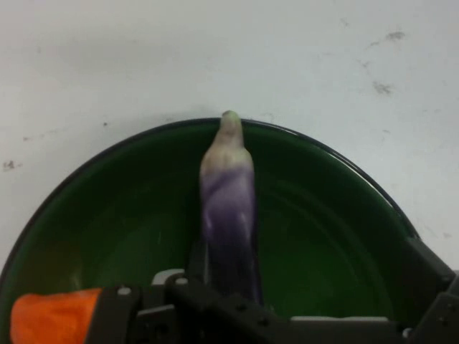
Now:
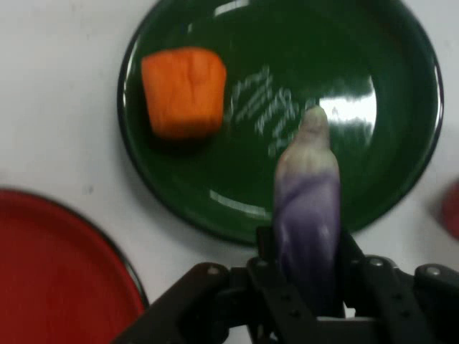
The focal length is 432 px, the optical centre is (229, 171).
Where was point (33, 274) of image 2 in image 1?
out of view
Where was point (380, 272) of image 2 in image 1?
on the gripper
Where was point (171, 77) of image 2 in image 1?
out of view
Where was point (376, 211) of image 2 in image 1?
out of view
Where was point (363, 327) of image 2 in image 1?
on the gripper
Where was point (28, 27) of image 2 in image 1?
out of view
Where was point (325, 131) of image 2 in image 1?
moved
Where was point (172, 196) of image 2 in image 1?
out of view
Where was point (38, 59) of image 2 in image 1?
out of view
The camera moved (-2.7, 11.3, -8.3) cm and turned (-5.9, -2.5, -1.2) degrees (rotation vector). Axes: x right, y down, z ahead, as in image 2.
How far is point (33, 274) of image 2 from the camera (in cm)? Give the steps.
Match in image 1: out of view, so can't triangulate
Estimated depth ≈ 29.7 cm
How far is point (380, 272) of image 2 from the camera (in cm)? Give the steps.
Match in image 1: it moves with the camera, so can't triangulate
Estimated depth ≈ 12.4 cm
